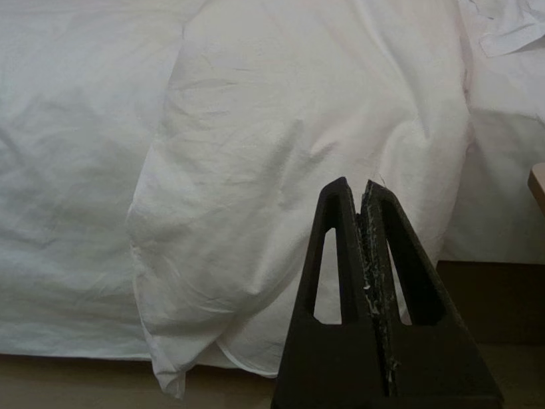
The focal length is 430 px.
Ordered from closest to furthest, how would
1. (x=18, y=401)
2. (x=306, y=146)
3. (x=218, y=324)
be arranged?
(x=306, y=146), (x=218, y=324), (x=18, y=401)

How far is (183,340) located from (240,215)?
0.667 feet

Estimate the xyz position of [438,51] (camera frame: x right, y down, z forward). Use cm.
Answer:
(17.4, -16.0, 43.1)

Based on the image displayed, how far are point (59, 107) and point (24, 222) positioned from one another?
0.531 ft

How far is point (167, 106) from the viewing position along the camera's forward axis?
483mm

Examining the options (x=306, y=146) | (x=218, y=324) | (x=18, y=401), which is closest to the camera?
(x=306, y=146)

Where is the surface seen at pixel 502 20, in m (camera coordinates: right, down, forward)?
(0.302, -0.242, 0.530)

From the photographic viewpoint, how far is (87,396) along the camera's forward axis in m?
0.836

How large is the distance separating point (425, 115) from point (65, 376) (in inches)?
32.81

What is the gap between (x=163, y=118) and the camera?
0.488 meters

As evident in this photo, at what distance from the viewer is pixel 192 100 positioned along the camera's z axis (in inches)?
18.17

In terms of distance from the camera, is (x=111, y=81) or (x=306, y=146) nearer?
(x=306, y=146)

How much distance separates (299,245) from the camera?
0.437 m

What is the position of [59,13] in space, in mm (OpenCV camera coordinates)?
(-339, -308, 747)

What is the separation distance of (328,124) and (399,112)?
7.5 cm

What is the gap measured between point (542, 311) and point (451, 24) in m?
0.499

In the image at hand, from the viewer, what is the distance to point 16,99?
0.583 m

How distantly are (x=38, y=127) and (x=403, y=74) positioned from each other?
446 millimetres

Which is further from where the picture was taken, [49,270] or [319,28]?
[49,270]

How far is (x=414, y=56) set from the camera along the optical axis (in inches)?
17.26

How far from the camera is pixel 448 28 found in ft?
1.466

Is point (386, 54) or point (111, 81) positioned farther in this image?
point (111, 81)

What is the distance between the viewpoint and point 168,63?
556 millimetres
